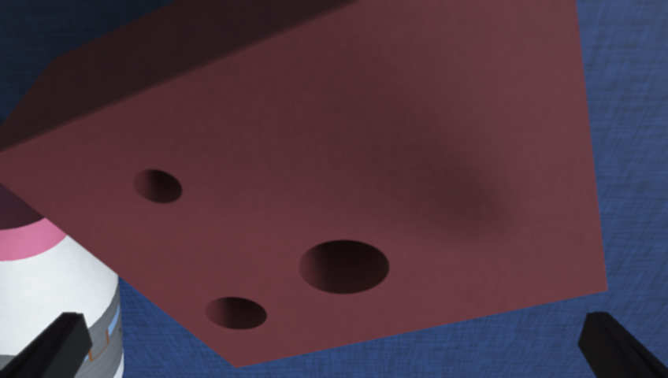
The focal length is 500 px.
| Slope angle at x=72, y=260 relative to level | 72° |
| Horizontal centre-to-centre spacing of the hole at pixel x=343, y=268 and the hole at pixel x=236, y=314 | 3.9 centimeters |
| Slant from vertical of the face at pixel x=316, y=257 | 0° |
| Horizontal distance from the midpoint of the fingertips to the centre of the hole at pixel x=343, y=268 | 1.2 centimeters |
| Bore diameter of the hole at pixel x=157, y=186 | 1.1 centimeters |
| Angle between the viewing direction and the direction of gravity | 45° |
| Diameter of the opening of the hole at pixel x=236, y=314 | 1.8 centimeters |
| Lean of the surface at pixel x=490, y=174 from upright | 90° |
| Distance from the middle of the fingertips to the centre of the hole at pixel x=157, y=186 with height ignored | 4.3 centimeters |
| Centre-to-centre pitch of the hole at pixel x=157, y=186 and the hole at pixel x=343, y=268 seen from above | 5.1 centimeters |
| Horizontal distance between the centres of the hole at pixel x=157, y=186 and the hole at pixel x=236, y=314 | 5.3 centimeters |
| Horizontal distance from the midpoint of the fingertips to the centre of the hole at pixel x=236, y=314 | 4.5 centimeters |
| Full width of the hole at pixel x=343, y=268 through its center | 2.4 centimeters |
